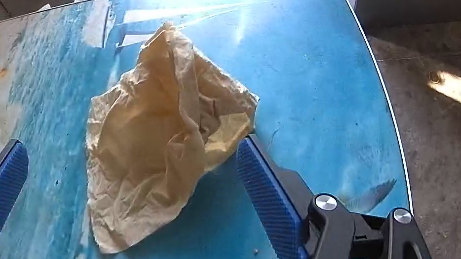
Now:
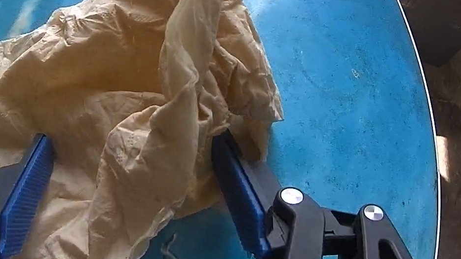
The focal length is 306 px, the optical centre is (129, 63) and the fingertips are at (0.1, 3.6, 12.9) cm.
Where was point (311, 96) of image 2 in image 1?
[275, 78]
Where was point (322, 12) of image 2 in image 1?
[282, 26]
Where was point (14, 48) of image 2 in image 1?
[109, 98]
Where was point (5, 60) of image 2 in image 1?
[107, 106]
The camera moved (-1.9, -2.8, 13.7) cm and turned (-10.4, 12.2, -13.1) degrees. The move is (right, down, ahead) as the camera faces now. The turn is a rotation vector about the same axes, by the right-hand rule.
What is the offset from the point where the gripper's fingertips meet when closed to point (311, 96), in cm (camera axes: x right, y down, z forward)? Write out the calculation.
Match in image 1: (275, 78)
Lens distortion: significant, but it mostly cancels in the depth
Without the rotation = (275, 78) rotated by (10.4, -12.2, 13.1) degrees = (201, 47)
Parallax in x = 201 - 311 = -110 px
Pixels from centre = 201 - 129 = 72 px
Depth = (focal length * move right - pixels from centre * move ahead) / parallax = (306 * (-1.9) - 72 * 13.7) / (-110) = (-581.4 - 986.4) / (-110) = -1567.8 / (-110) = 14.3 cm
Right of the camera ≈ 9.8 cm
Down from the camera ≈ 1.8 cm
From the fingertips = (right, down, depth) - fingertips = (9.8, 1.8, 14.3) - (0.1, 3.6, 12.9) = (9.7, -1.8, 1.4) cm
Is that point where the fingertips would close? no
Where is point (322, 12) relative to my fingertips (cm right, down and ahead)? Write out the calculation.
Match in image 1: (282, 26)
Lens distortion: too large to triangulate
Depth ≈ 16.2 cm
Right of the camera ≈ 12.1 cm
Down from the camera ≈ -3.2 cm
From the fingertips = (right, down, depth) - fingertips = (12.1, -3.2, 16.2) - (0.1, 3.6, 12.9) = (12.0, -6.8, 3.3) cm
Is that point where the fingertips would close? no
